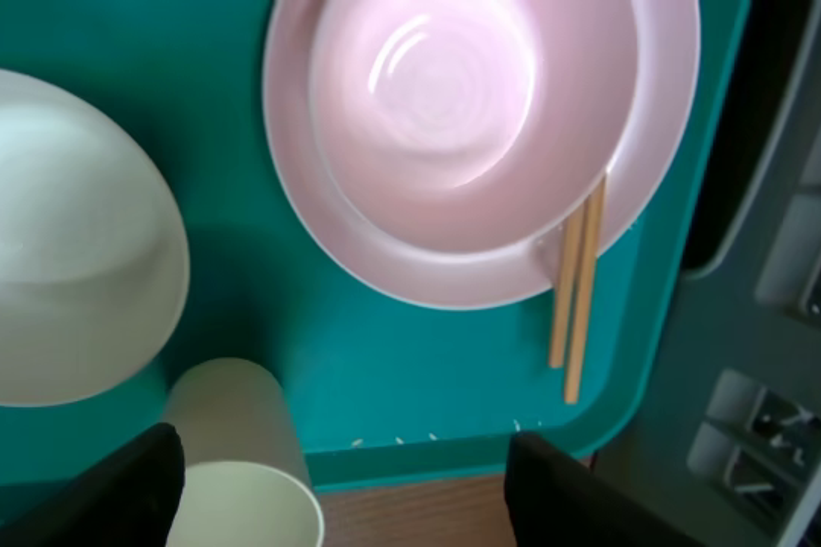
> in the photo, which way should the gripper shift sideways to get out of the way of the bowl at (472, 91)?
Left.
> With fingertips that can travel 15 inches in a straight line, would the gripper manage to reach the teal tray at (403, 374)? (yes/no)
Yes.
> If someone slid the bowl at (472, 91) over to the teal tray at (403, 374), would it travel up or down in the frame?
Down.
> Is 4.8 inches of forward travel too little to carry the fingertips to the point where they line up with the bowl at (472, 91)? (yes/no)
Yes.
